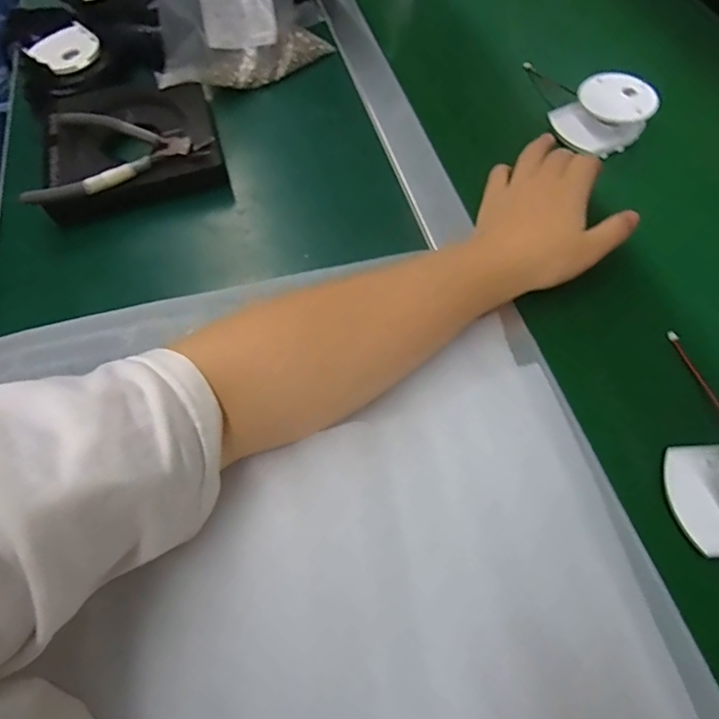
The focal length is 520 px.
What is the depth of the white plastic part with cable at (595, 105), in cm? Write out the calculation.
Edges: (532, 82), (659, 96)
Real size ≈ 11.7 cm
Apparent size = sqrt((659 - 532)^2 + (96 - 82)^2) = 128 px
Depth = focal length * real size / apparent size = 520 * 11.7 / 128 = 47.5 cm
